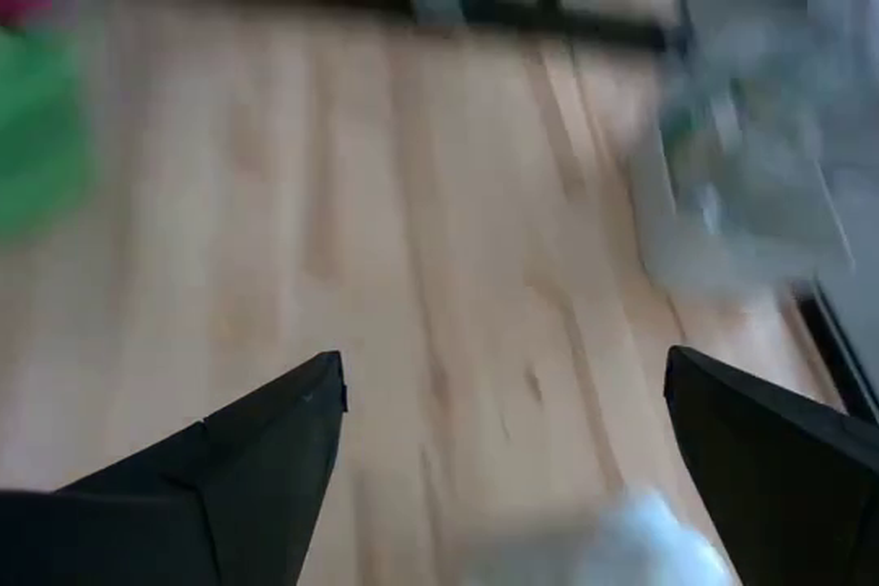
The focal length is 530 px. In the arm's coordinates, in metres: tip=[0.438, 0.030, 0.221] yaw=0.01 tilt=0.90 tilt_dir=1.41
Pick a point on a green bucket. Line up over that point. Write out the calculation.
Green bucket: pixel (18, 129)
Spot straight below the gripper: (401, 518)
Error right in the image ≈ -0.213 m
Error up in the image ≈ 0.160 m
Image right, in the arm's axes = (cos(yaw), sin(yaw)) = (cos(0.01), sin(0.01)) = (1.000, 0.010)
Image up, in the arm's axes = (-sin(yaw), cos(yaw)) = (-0.010, 1.000)
Move = error right × image right + error up × image up = -0.213 × (1.000, 0.010) + 0.160 × (-0.010, 1.000) = (-0.215, 0.158) m
New position = tip + move = (0.438, 0.030) + (-0.215, 0.158) = (0.223, 0.188) m
Distance to move = √((-0.215)² + 0.158²) = 0.267 m
Lined up already (within 0.02 m)? 0.267 ≥ 0.02, so no
